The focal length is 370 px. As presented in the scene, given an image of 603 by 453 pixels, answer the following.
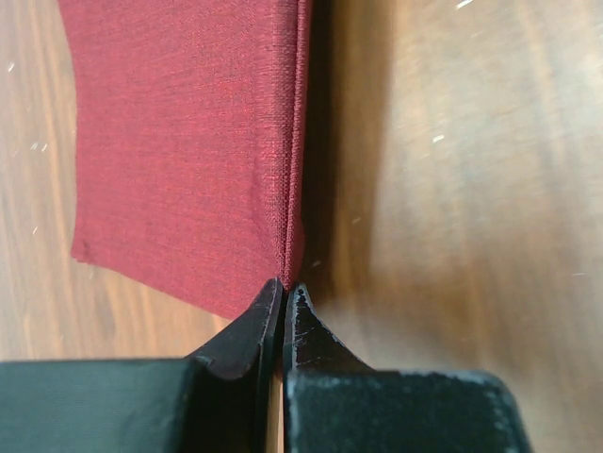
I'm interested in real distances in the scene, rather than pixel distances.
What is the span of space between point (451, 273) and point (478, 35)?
88 mm

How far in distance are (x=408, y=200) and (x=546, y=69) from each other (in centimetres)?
6.4

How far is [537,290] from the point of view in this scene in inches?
5.01

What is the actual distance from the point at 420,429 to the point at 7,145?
50.2 cm

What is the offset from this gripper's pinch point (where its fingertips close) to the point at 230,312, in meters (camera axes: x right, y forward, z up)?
(-0.035, 0.055, -0.022)

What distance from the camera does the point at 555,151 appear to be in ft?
0.398

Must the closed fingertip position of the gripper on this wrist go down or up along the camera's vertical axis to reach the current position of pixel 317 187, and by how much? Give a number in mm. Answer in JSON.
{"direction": "up", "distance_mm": 44}

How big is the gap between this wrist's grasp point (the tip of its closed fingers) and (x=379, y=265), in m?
0.042

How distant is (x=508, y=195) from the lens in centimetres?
13.0

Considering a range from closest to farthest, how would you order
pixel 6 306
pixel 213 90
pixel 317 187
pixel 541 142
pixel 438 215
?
pixel 541 142
pixel 438 215
pixel 317 187
pixel 213 90
pixel 6 306

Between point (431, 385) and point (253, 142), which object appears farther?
point (253, 142)

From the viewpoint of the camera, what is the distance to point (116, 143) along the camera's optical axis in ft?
0.844

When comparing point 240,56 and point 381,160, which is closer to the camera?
point 381,160

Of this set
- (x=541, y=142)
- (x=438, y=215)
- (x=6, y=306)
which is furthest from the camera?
(x=6, y=306)

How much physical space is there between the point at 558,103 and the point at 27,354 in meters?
0.515

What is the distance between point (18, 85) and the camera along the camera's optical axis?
14.30 inches

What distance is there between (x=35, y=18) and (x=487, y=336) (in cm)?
43.6

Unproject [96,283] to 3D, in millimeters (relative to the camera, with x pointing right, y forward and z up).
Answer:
(-175, 302, -45)

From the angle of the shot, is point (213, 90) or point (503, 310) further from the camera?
point (213, 90)

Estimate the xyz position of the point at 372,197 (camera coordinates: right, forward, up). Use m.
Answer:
(0.028, 0.159, 0.014)

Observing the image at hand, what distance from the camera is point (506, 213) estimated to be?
0.429 ft

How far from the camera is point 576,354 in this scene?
12.2 cm

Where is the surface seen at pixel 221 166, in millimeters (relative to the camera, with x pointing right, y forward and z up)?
(-46, 197, 34)

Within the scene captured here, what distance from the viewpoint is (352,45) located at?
0.521 ft

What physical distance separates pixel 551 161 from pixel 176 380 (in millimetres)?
134

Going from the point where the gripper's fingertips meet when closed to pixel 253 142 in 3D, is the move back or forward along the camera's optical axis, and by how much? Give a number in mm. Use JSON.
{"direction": "forward", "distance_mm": 27}

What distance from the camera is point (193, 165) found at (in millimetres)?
210
